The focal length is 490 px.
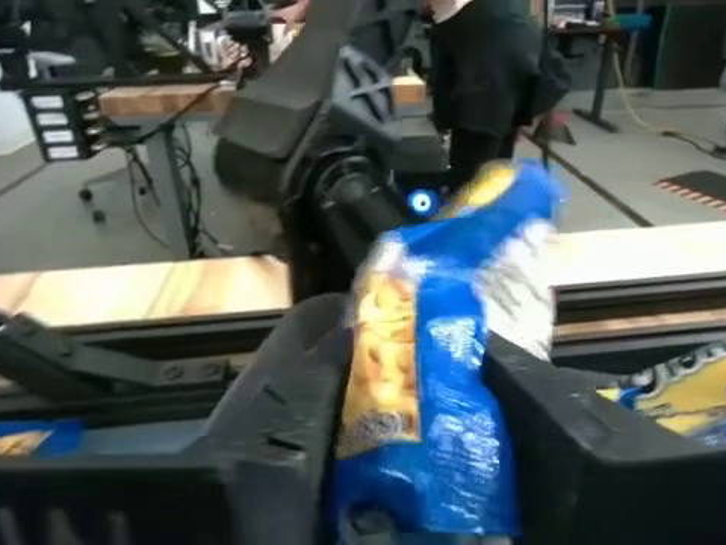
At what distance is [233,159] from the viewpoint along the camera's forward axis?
0.231m

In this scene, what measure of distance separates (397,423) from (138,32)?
5.286 feet

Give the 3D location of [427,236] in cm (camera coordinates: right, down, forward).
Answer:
(1.4, -0.8, 11.0)

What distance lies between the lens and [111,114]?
1202 mm

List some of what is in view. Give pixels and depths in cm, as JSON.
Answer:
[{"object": "yellow-and-blue Maruchan packet", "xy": [446, 326], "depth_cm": 8.9}]

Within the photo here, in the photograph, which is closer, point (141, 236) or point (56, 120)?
point (56, 120)

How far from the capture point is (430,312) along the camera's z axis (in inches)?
3.59

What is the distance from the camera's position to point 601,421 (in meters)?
0.066

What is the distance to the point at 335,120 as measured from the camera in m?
0.200

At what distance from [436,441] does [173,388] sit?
0.210 metres

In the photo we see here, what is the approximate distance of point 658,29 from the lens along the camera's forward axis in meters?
3.989

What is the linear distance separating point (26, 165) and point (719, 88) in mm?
5563

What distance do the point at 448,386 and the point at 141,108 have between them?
129.7 cm

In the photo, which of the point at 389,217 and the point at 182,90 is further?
the point at 182,90

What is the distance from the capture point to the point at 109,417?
25.6cm

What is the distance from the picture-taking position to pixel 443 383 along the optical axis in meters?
0.082

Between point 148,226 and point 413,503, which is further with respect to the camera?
point 148,226

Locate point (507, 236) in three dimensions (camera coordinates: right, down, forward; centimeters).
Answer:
(3.4, -0.8, 11.4)
